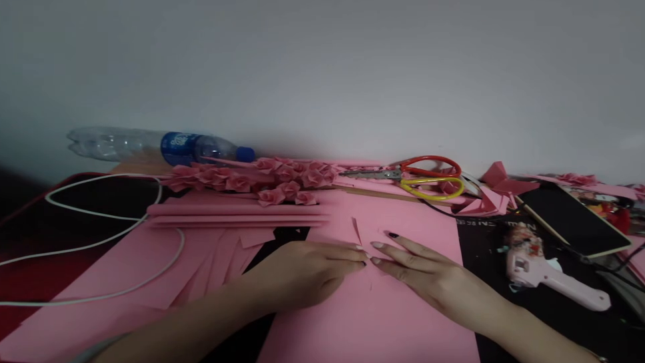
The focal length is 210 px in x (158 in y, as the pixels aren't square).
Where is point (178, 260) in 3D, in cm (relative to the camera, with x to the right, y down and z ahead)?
(-15.9, 12.0, 27.1)

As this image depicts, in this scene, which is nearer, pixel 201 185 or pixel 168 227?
pixel 168 227

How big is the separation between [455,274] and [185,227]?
32.6cm

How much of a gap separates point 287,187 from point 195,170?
125 mm

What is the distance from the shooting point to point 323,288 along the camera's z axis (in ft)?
0.657

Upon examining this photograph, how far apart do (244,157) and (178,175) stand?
87mm

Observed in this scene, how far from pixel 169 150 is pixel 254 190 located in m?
0.139

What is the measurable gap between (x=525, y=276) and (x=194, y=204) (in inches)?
17.78

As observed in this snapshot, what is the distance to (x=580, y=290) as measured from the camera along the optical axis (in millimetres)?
194

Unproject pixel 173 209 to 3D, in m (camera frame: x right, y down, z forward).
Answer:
(-0.188, 0.049, 0.315)

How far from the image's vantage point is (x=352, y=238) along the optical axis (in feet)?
0.918

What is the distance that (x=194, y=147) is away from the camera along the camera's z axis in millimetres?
347

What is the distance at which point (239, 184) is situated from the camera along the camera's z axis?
0.326 metres

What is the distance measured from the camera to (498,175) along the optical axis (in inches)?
12.57

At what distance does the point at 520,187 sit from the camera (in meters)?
0.292

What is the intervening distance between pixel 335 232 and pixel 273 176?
0.145 meters

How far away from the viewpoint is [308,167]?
1.051 ft

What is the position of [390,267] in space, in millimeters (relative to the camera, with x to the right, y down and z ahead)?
(80, 135, 233)

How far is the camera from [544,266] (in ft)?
0.705
